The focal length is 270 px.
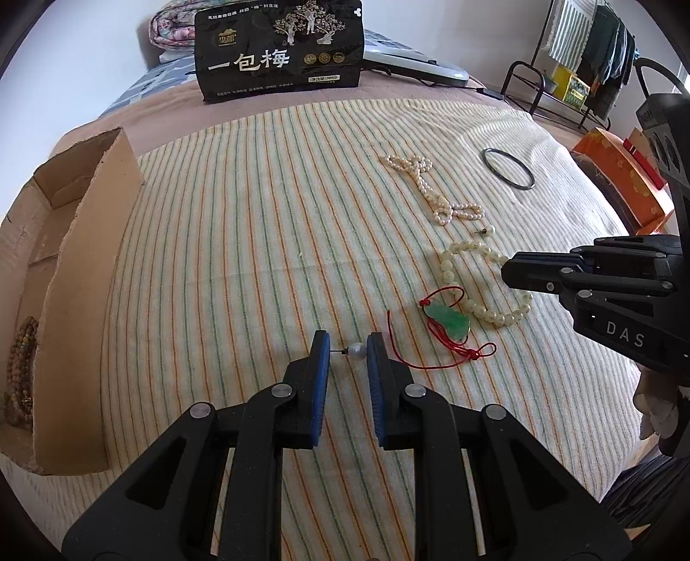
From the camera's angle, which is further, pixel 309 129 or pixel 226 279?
pixel 309 129

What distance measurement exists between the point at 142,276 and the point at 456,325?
20.4 centimetres

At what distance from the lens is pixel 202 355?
0.12 meters

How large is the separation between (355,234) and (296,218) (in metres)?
0.04

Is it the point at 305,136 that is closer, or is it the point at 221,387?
the point at 221,387

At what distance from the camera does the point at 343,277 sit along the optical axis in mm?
155

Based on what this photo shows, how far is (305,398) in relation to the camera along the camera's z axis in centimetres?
7.6

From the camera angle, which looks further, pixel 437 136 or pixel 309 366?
pixel 437 136

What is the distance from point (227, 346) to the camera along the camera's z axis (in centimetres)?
12.8

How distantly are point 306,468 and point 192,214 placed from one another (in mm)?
182

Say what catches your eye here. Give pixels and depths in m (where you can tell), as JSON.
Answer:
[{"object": "pearl earring", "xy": [356, 351], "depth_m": 0.128}, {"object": "cardboard box", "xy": [82, 276]}]

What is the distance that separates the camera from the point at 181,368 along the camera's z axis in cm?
11.8

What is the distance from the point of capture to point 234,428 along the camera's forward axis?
2.53 inches

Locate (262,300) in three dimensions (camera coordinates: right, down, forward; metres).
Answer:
(-0.047, 0.016, 0.143)

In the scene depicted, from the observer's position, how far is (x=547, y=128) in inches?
50.52

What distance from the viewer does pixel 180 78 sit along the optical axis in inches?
16.19

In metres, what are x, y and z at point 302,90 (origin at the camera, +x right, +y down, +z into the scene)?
(-0.063, -0.264, 0.318)

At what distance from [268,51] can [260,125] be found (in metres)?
0.14
